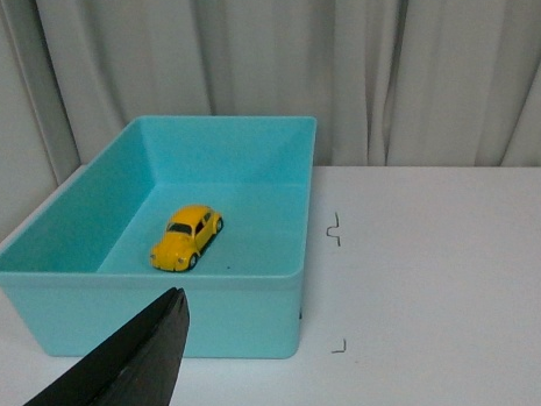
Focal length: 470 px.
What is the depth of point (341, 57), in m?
0.549
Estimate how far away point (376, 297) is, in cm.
46.5
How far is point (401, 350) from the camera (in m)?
0.409
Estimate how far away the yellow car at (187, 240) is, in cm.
49.2
